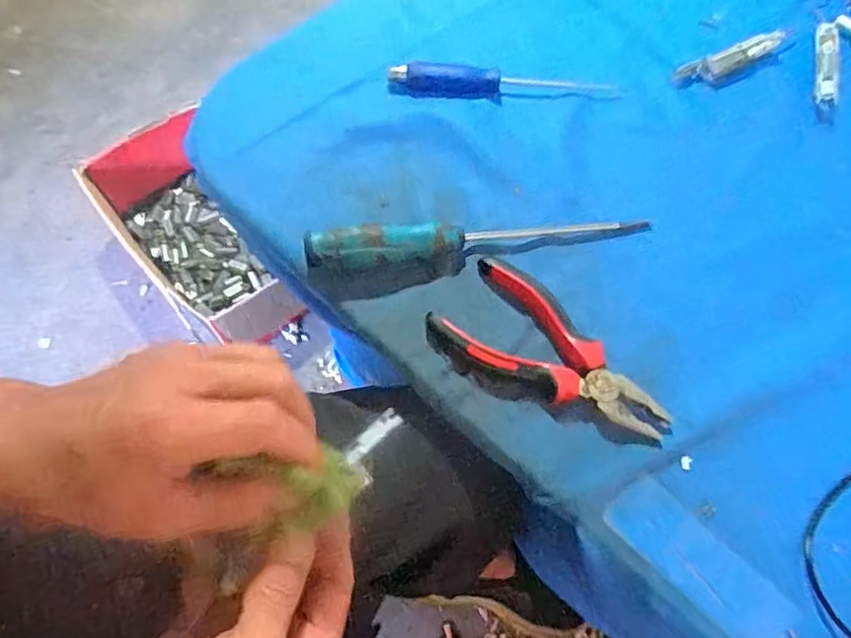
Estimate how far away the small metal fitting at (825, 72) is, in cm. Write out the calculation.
Edge pixels: (827, 21), (825, 112)
Physical size across the view ≈ 8.0 cm
Size in the image = sqrt((827 - 825)^2 + (112 - 21)^2) = 91 px
Focal length ≈ 580 px
Depth = focal length * physical size / size in the image = 580 * 8.0 / 91 = 51.0 cm
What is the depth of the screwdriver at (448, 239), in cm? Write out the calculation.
Edge pixels: (305, 257), (649, 221)
Physical size across the view ≈ 24.0 cm
Size in the image = sqrt((649 - 305)^2 + (257 - 221)^2) = 346 px
Depth = focal length * physical size / size in the image = 580 * 24.0 / 346 = 40.2 cm
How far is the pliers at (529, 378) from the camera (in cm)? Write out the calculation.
Edge pixels: (476, 263), (659, 442)
Physical size across the view ≈ 16.5 cm
Size in the image = sqrt((659 - 476)^2 + (442 - 263)^2) = 256 px
Depth = focal length * physical size / size in the image = 580 * 16.5 / 256 = 37.4 cm
